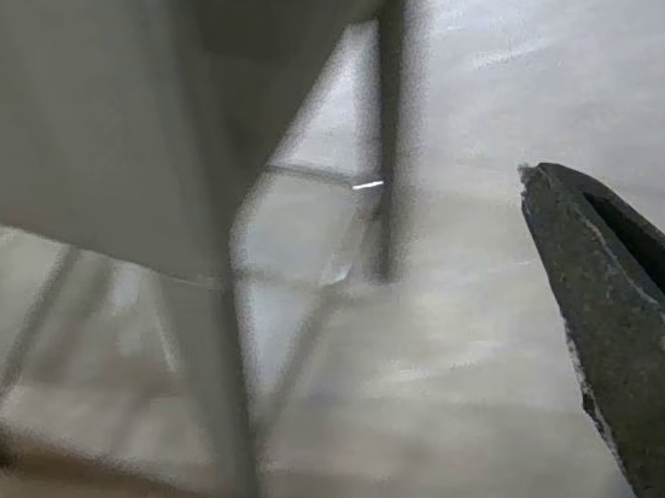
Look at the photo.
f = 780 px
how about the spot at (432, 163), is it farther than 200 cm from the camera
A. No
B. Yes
A
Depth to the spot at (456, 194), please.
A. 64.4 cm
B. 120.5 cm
B
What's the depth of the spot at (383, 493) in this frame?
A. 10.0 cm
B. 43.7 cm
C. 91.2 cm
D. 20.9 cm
C
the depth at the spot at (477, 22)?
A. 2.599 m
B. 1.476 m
B
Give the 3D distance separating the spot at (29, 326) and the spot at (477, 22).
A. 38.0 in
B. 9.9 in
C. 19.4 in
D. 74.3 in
A
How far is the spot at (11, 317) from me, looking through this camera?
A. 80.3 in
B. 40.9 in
B
